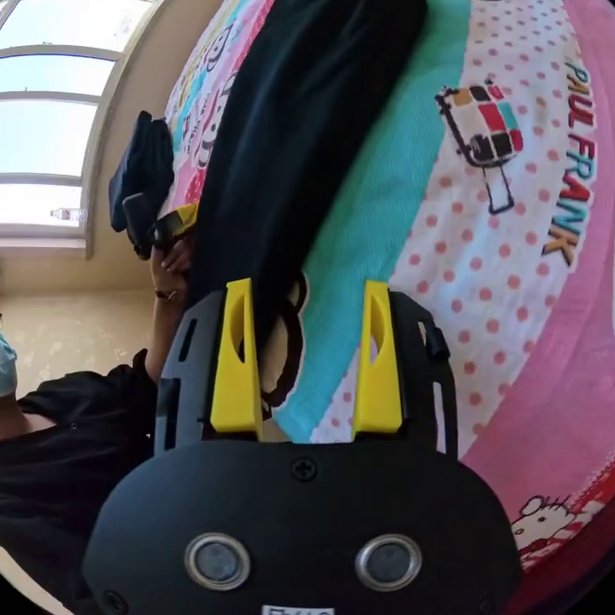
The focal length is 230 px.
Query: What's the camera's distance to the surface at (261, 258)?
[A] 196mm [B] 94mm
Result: [A]
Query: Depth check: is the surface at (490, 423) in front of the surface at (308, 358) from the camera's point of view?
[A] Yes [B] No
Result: [A]
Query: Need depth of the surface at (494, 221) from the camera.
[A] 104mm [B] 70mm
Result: [A]
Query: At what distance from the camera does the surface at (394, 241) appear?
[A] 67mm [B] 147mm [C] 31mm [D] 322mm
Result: [B]
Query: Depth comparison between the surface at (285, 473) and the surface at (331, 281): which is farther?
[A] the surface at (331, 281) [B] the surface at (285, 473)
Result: [A]
